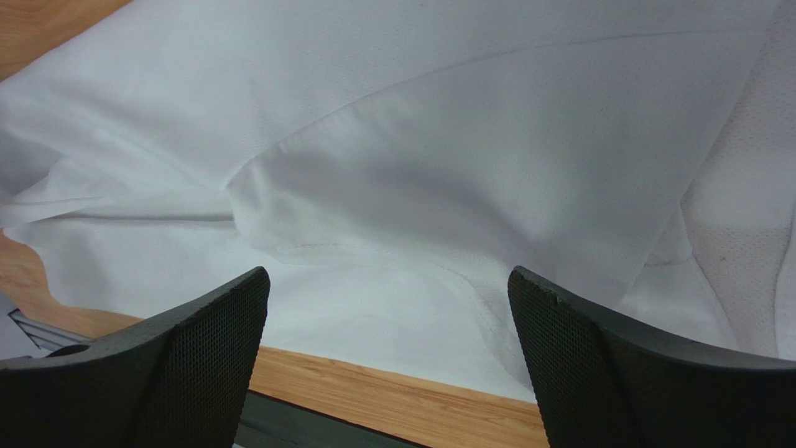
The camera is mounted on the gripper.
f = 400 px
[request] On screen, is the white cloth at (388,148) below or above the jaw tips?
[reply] Above.
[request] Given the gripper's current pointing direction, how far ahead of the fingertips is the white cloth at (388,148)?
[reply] 5.0 centimeters forward.
